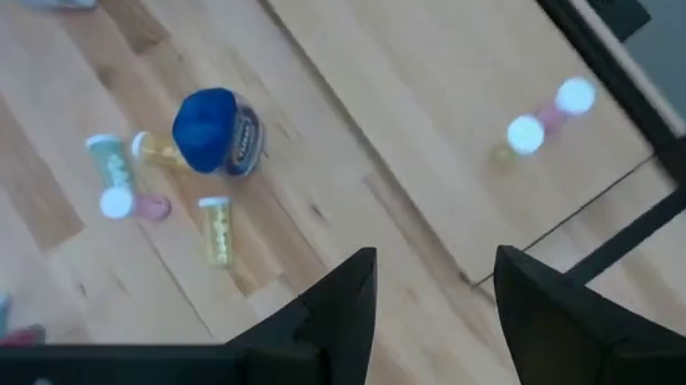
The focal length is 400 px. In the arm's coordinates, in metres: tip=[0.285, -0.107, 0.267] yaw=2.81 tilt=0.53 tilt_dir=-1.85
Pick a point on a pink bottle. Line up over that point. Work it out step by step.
Pink bottle: pixel (124, 204)
Where the gripper would land: (416, 263)
Error right in the picture ≈ -0.241 m
Error up in the picture ≈ 0.046 m
Picture right, in the arm's axes = (cos(yaw), sin(yaw)) = (cos(2.81), sin(2.81)) = (-0.946, 0.326)
Picture up, in the arm's axes = (-sin(yaw), cos(yaw)) = (-0.326, -0.946)
Move = error right × picture right + error up × picture up = -0.241 × (-0.946, 0.326) + 0.046 × (-0.326, -0.946) = (0.213, -0.122) m
Target = tip + move = (0.285, -0.107) + (0.213, -0.122) = (0.498, -0.229) m
Distance to move = √(0.213² + (-0.122)²) = 0.245 m
Already lined up (within 0.02 m)? 0.245 ≥ 0.02, so no
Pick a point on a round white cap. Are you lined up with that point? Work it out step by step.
Round white cap: pixel (525, 130)
Where the gripper would land: (416, 263)
Error right in the picture ≈ 0.076 m
Error up in the picture ≈ 0.095 m
Picture right, in the arm's axes = (cos(yaw), sin(yaw)) = (cos(2.81), sin(2.81)) = (-0.946, 0.326)
Picture up, in the arm's axes = (-sin(yaw), cos(yaw)) = (-0.326, -0.946)
Move = error right × picture right + error up × picture up = 0.076 × (-0.946, 0.326) + 0.095 × (-0.326, -0.946) = (-0.103, -0.065) m
Target = tip + move = (0.285, -0.107) + (-0.103, -0.065) = (0.182, -0.172) m
Distance to move = √((-0.103)² + (-0.065)²) = 0.122 m
Lined up (within 0.02 m)? 0.122 ≥ 0.02, so no
